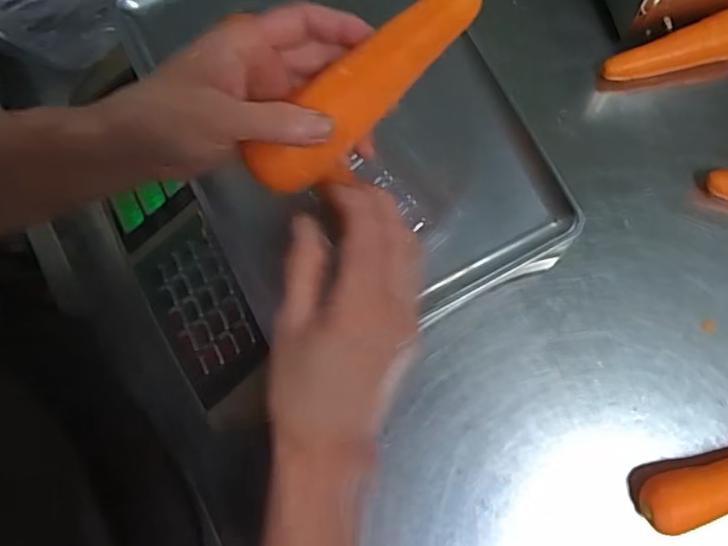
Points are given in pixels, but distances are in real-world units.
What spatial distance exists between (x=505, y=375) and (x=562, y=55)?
1.066 feet

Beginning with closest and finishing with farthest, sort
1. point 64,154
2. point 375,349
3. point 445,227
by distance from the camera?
point 375,349, point 64,154, point 445,227

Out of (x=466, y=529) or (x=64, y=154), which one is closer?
(x=64, y=154)

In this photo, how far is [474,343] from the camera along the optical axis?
0.532m

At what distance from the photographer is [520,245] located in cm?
42.0

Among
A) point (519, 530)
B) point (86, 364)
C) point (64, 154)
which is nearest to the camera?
point (64, 154)

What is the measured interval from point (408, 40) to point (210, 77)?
0.329 ft

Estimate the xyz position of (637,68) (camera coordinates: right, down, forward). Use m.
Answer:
(0.274, -0.206, 0.534)

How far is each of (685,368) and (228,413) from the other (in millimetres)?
401

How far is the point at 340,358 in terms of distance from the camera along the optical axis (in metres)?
0.296

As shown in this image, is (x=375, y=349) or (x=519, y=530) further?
(x=519, y=530)

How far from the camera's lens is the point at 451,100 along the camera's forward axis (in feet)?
1.513

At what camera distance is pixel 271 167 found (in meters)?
0.351

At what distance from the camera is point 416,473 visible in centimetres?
51.8

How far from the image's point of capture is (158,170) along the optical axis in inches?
13.29

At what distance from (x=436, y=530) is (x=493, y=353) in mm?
155

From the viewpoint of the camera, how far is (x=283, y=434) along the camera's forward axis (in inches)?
12.24

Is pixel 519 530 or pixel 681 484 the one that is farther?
pixel 519 530

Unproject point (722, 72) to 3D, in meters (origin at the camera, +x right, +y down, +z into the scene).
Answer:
(0.374, -0.210, 0.539)

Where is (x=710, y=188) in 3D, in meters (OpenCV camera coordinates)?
(0.333, -0.081, 0.504)

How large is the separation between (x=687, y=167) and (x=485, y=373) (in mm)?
289

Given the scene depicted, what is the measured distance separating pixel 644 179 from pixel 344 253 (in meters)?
0.379

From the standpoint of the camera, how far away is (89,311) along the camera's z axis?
0.571m
